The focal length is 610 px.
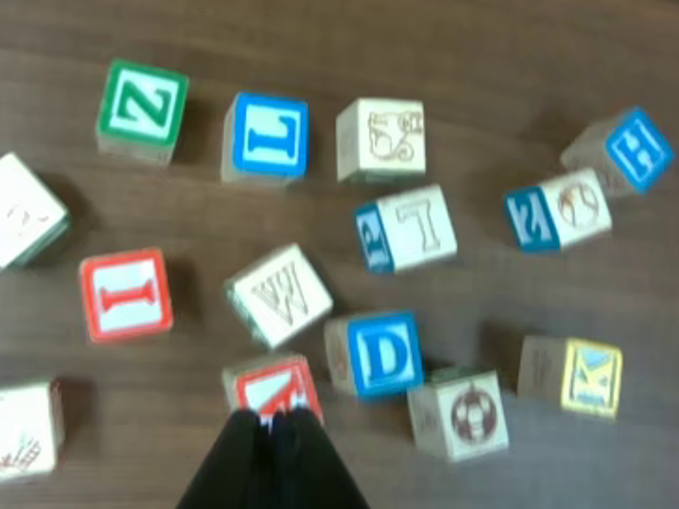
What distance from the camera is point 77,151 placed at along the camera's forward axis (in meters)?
0.24

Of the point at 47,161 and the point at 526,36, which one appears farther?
the point at 526,36

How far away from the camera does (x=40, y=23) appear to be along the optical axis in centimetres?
24.3

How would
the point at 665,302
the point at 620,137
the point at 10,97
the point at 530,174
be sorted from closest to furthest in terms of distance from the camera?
the point at 10,97
the point at 620,137
the point at 530,174
the point at 665,302

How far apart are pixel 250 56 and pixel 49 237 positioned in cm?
12.1

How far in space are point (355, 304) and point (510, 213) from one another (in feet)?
0.29

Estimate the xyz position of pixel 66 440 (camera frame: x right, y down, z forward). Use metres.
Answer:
(-0.109, 0.075, 0.235)

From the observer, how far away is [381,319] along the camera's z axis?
0.817 ft

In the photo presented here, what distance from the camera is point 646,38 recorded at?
0.35m

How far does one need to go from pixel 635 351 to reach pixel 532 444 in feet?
0.25

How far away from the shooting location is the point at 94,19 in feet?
0.82

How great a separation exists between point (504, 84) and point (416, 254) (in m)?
0.12

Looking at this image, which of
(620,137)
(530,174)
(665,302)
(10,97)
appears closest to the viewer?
(10,97)

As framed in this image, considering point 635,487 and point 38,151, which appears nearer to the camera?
point 38,151

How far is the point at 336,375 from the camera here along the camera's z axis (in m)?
0.27

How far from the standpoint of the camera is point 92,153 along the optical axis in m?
0.24

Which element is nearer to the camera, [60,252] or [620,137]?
[60,252]

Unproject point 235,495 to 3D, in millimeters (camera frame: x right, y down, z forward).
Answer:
(-11, 26, 66)

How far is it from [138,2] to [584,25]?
234mm

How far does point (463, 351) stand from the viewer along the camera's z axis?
0.29 m

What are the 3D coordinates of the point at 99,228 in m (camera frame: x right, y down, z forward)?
(-0.100, -0.011, 0.244)

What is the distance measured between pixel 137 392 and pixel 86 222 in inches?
2.88

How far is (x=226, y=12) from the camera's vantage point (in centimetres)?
26.9
